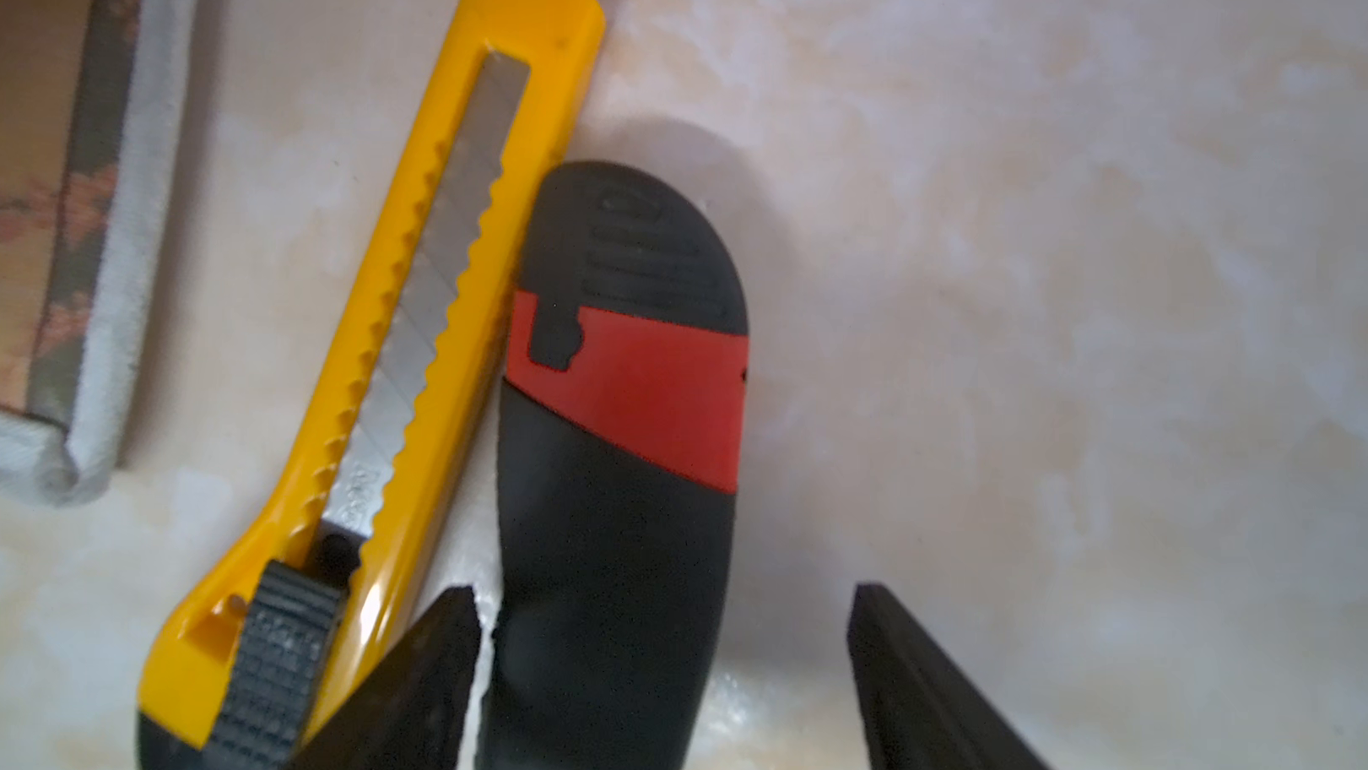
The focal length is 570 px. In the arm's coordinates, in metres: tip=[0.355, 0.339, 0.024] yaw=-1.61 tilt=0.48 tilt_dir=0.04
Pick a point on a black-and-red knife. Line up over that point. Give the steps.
Black-and-red knife: at (626, 479)
Spot straight below the gripper: (665, 629)
Gap right in the image ≈ -0.006 m
Gap up in the image ≈ 0.026 m
Image right, in the arm's axes = (cos(yaw), sin(yaw)) = (cos(-1.61), sin(-1.61)) = (-0.039, -0.999)
Image up, in the arm's axes = (-sin(yaw), cos(yaw)) = (0.999, -0.039)
Move = gap right · image right + gap up · image up = -0.006 · (-0.039, -0.999) + 0.026 · (0.999, -0.039) = (0.026, 0.005) m
New position = tip + move = (0.355, 0.339) + (0.026, 0.005) = (0.381, 0.344) m
Length of the move = √(0.026² + 0.005²) = 0.026 m
Lined up already (within 0.02 m)? 0.026 ≥ 0.02, so no
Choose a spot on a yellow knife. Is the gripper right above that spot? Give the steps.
Yellow knife: at (396, 311)
Spot straight below the gripper: (665, 629)
Gap right in the image ≈ -0.047 m
Gap up in the image ≈ 0.049 m
Image right, in the arm's axes = (cos(yaw), sin(yaw)) = (cos(-1.61), sin(-1.61)) = (-0.039, -0.999)
Image up, in the arm's axes = (-sin(yaw), cos(yaw)) = (0.999, -0.039)
Move = gap right · image right + gap up · image up = -0.047 · (-0.039, -0.999) + 0.049 · (0.999, -0.039) = (0.051, 0.045) m
New position = tip + move = (0.355, 0.339) + (0.051, 0.045) = (0.406, 0.384) m
Length of the move = √(0.051² + 0.045²) = 0.068 m
Lined up (within 0.02 m)? 0.068 ≥ 0.02, so no
